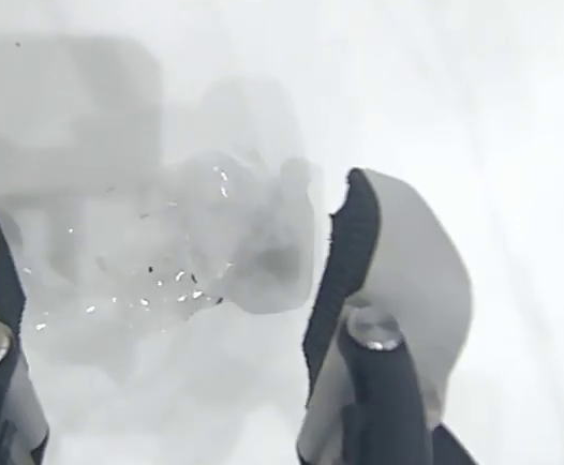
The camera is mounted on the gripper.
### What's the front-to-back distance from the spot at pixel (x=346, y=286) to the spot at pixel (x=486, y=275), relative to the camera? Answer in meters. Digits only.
0.066

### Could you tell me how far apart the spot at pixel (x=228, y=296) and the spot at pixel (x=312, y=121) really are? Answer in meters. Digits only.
0.051

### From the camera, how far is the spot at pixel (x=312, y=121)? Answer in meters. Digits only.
0.129

